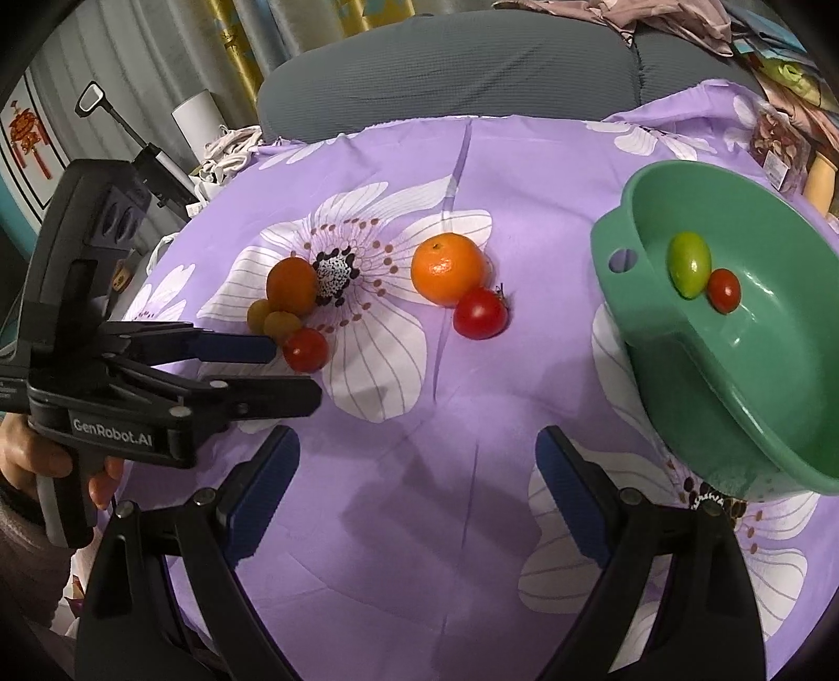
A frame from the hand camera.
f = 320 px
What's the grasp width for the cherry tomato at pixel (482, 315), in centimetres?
3.1 cm
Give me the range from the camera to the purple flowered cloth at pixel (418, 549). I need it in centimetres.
11.9 cm
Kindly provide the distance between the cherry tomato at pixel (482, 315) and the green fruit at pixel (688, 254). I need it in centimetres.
14.7 cm
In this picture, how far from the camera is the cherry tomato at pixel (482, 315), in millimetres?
172 mm
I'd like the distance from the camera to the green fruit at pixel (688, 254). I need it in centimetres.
14.8 cm
